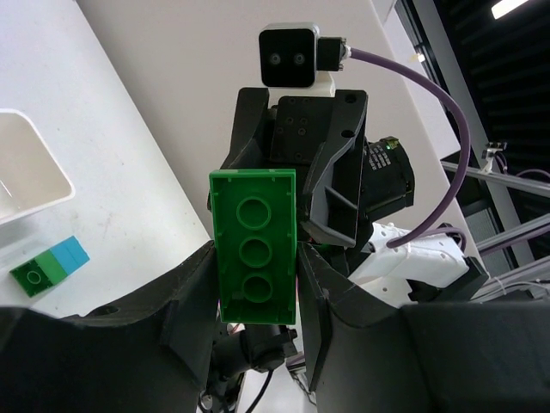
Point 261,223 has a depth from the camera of 5.4 inches.
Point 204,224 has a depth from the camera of 31.6 inches.
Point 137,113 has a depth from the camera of 28.1 inches.
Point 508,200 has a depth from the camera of 161.2 inches.
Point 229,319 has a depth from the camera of 5.7 inches.
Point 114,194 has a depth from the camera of 20.1 inches.
